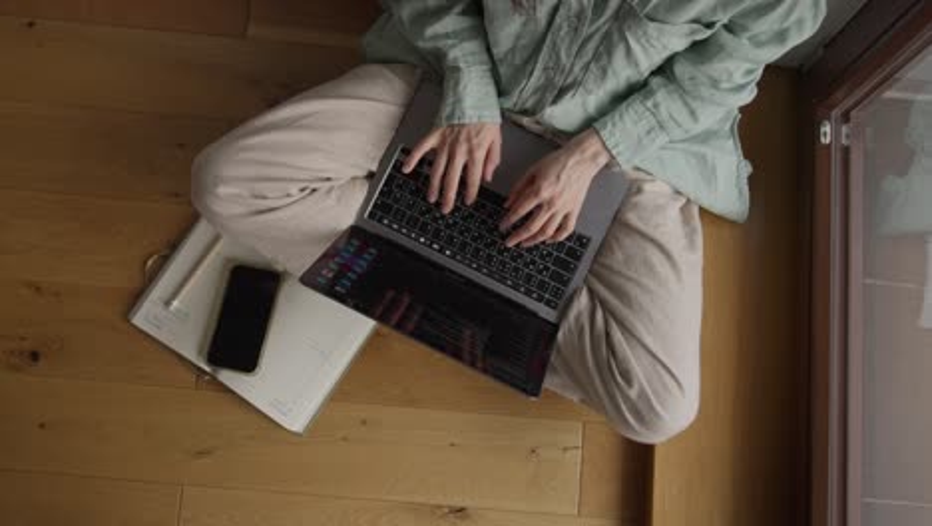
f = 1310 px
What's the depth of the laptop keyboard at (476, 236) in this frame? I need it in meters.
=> About 1.609 meters.
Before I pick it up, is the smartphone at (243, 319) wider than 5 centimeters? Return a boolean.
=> True
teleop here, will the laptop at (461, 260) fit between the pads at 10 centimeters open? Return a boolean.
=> False
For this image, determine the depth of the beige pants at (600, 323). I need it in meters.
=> About 1.611 meters.
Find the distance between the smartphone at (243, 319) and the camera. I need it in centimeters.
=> About 184.4 centimeters.
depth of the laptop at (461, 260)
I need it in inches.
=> About 63.3 inches.
